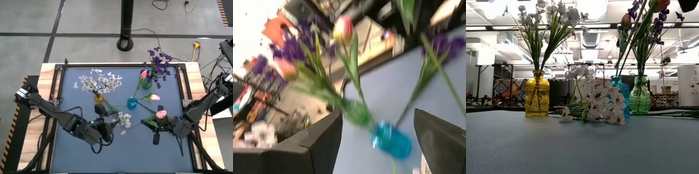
end effector move to the purple spray at (441, 46) (L/R, U/D, F/B) = 0.20 meters to the right / 0.02 meters up / 0.36 meters forward
